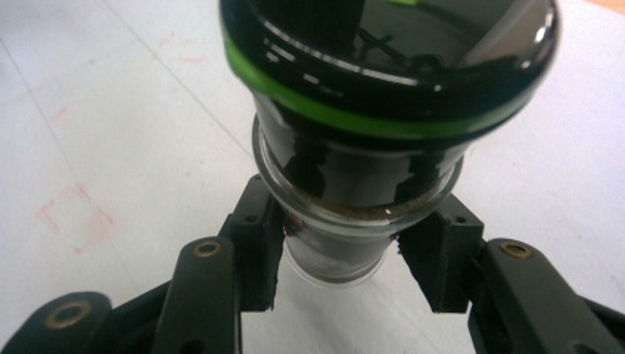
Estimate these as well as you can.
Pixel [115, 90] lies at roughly 240 millimetres from the camera.
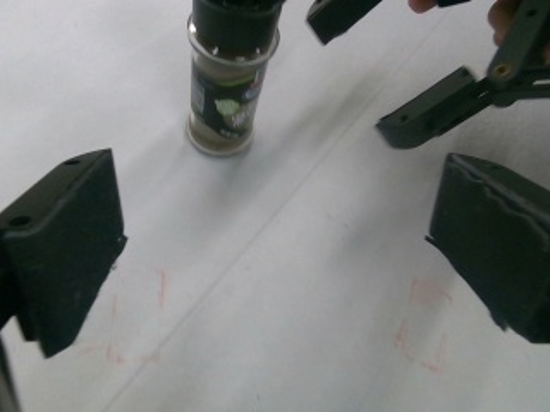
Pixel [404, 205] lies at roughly 239 millimetres from the camera.
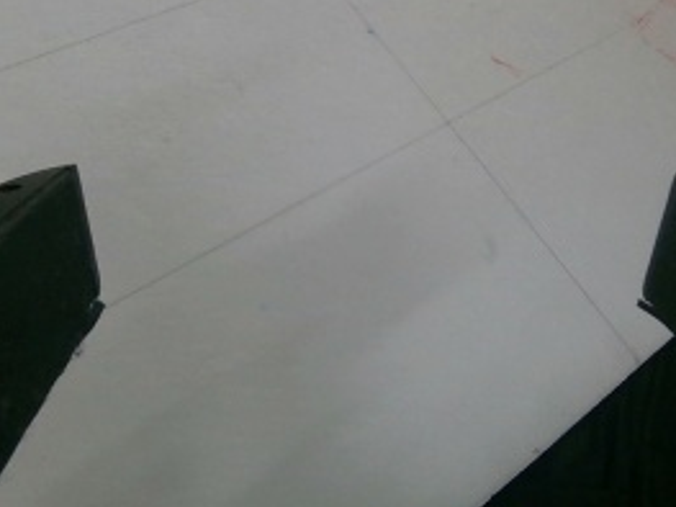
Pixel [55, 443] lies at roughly 145 millimetres from the camera.
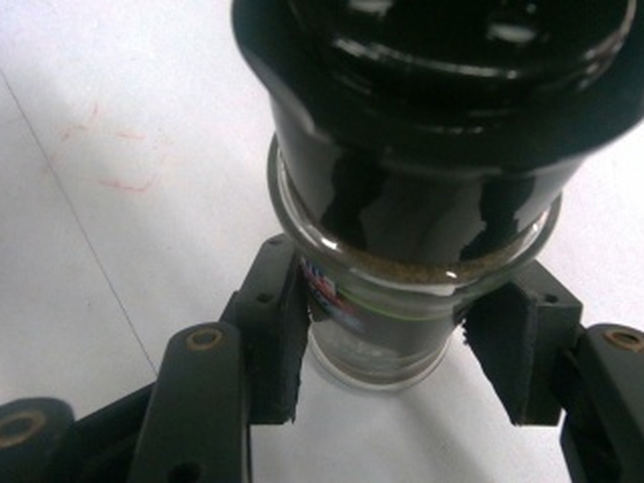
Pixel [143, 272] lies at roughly 141 millimetres from the camera.
